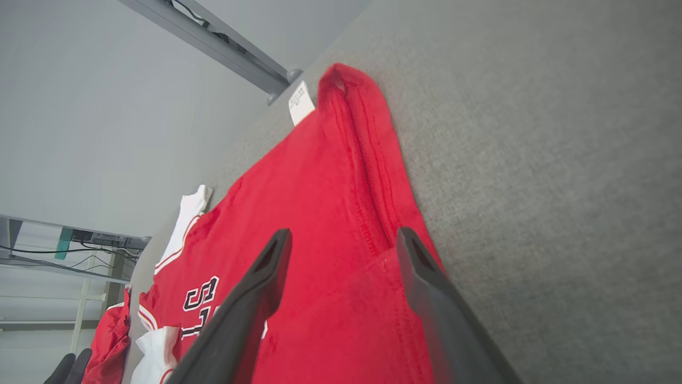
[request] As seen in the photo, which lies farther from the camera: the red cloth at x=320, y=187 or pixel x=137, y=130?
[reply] Pixel x=137, y=130 is further.
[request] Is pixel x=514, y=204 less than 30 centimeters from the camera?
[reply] Yes.
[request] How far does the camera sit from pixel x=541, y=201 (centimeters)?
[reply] 10.6 centimeters, roughly.
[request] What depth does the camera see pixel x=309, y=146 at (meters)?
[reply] Roughly 0.208 meters from the viewpoint.
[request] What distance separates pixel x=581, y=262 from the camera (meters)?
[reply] Estimated at 0.094 meters.
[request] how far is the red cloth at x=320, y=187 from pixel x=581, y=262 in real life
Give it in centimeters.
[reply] Around 14.5 centimeters, point to point.
